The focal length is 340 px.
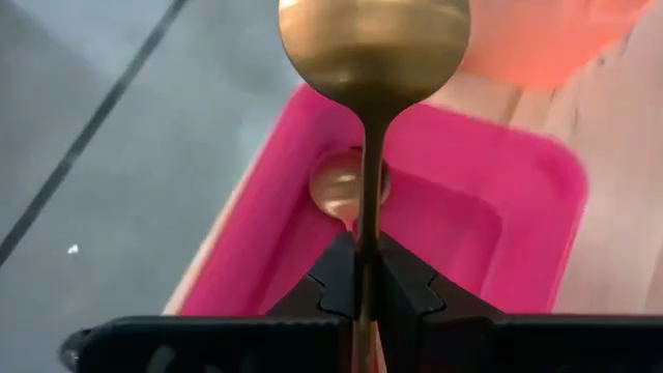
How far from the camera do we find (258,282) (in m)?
0.187

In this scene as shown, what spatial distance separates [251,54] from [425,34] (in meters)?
1.456

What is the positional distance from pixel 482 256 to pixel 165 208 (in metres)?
1.257

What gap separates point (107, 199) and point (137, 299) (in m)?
0.426

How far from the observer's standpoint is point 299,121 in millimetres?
157

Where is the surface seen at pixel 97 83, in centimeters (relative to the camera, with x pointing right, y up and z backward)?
(-107.1, 48.3, -150.8)

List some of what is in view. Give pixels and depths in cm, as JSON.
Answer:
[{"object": "gold spoon", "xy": [374, 41], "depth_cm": 7.4}]

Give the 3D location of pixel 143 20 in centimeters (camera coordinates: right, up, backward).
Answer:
(-90.9, 81.1, -158.8)

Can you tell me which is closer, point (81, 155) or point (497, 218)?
point (497, 218)

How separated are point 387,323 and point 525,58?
0.567ft

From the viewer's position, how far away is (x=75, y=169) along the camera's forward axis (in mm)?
1369

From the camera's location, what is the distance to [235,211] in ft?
0.475

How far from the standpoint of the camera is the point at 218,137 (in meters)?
1.282

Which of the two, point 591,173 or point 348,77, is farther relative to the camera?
point 591,173

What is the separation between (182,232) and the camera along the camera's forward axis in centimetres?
118.0

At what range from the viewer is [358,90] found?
0.079 metres

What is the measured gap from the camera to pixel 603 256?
17.0 centimetres

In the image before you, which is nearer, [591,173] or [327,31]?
[327,31]
